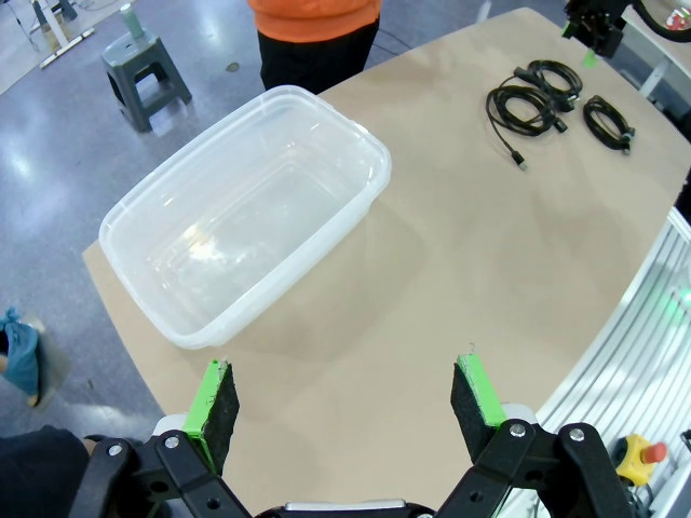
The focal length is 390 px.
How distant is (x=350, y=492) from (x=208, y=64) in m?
2.22

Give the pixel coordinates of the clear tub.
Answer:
(357, 136)

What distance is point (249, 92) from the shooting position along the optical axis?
183.1 cm

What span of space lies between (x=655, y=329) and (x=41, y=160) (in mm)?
2721

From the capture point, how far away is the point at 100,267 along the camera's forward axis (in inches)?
20.25

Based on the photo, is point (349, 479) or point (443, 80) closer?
point (349, 479)

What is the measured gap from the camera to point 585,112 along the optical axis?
64.7 cm

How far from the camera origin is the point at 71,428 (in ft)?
3.91

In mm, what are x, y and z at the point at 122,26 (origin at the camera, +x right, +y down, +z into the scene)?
(-1624, -1763, 2163)

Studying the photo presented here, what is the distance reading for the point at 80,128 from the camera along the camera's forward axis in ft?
5.85

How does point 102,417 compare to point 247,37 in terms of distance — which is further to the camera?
point 247,37

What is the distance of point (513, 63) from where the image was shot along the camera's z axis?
2.331 ft

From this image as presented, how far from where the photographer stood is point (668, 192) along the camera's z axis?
0.60 meters

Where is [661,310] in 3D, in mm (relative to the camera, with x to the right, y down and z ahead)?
(703, 97, 662)

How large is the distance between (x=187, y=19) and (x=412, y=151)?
2.43m

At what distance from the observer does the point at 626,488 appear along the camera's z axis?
0.49 metres

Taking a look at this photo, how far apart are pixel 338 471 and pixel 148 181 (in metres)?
0.42

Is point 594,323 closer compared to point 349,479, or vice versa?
point 349,479
